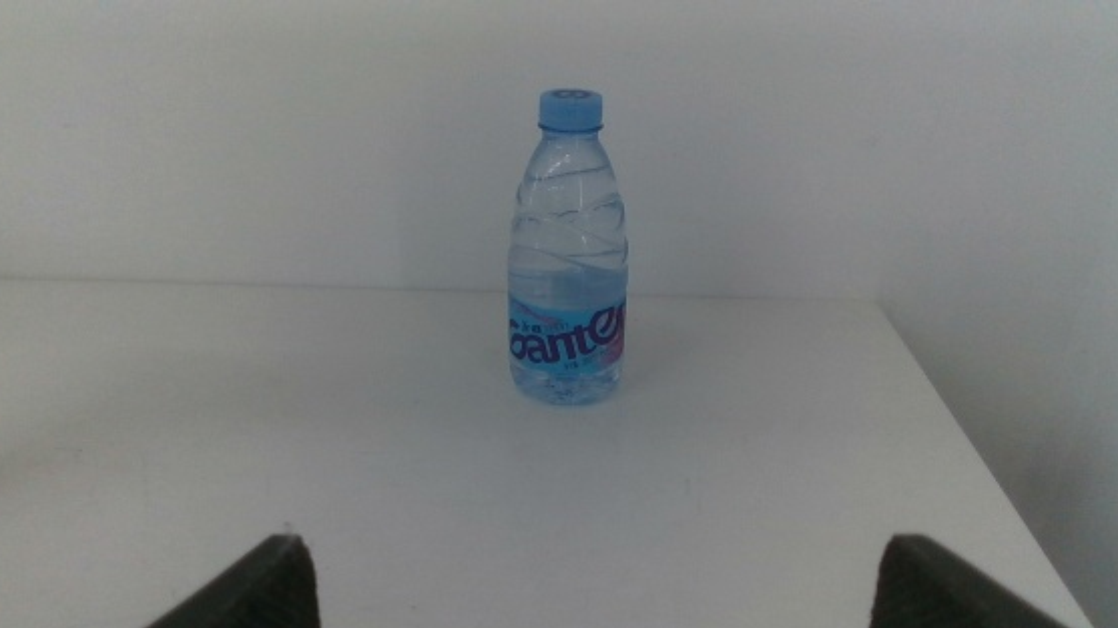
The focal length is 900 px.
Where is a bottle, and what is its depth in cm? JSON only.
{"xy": [569, 251], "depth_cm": 47.6}
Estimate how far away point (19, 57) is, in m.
0.583
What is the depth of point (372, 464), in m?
0.457
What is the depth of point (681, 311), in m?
0.636
